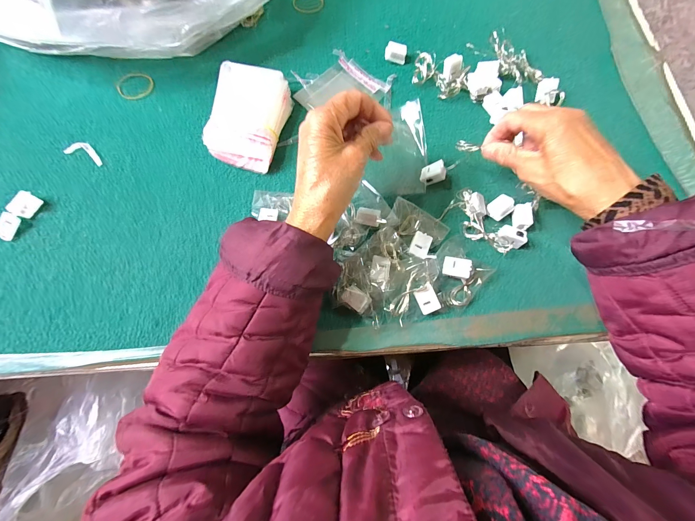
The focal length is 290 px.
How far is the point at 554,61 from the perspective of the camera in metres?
0.404

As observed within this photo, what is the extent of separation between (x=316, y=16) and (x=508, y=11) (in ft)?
0.911

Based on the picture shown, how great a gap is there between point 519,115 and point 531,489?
287 mm

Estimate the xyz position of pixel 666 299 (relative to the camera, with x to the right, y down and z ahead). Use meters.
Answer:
(0.235, 0.029, 0.217)

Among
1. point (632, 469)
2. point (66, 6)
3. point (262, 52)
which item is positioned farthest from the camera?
point (262, 52)

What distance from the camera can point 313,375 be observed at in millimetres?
414

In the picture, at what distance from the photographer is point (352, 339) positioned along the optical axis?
0.301m

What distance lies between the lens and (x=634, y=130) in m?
0.372

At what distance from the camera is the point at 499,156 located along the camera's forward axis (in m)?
0.295

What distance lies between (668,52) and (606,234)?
156.3 centimetres

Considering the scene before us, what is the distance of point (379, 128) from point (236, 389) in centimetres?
24.9

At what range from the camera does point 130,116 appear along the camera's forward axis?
14.61 inches

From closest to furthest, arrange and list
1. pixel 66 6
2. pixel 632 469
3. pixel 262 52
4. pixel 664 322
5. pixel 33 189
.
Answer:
pixel 632 469
pixel 664 322
pixel 66 6
pixel 33 189
pixel 262 52

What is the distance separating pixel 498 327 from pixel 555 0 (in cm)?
49.3

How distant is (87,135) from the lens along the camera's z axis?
14.36 inches

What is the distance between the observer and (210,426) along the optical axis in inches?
8.94

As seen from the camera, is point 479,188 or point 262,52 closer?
point 479,188

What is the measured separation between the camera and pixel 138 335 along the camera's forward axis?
0.985 feet

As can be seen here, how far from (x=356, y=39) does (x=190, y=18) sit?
0.209m

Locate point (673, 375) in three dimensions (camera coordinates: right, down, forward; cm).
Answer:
(25.4, 9.0, 22.9)

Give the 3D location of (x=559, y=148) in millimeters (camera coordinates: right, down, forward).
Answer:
(179, -95, 249)

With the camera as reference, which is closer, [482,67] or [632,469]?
[632,469]

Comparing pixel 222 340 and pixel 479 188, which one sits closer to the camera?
pixel 222 340
